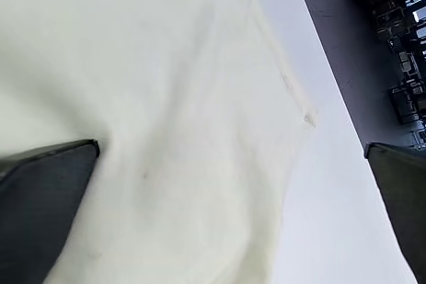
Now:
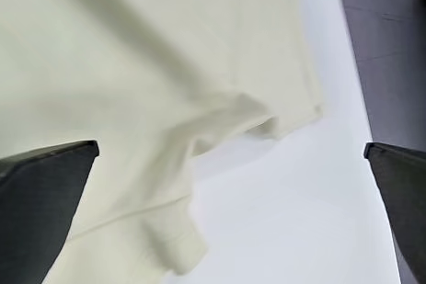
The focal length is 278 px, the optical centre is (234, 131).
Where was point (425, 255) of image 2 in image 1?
on the gripper
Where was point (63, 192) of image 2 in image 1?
on the gripper
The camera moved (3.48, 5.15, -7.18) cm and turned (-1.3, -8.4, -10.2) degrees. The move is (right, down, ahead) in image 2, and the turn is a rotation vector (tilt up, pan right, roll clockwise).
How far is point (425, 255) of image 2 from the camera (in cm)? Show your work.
Same point in image 1: it moves with the camera, so can't triangulate
Estimated depth ≈ 6.8 cm
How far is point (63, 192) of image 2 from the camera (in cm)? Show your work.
Same point in image 1: it moves with the camera, so can't triangulate
Estimated depth ≈ 8.0 cm
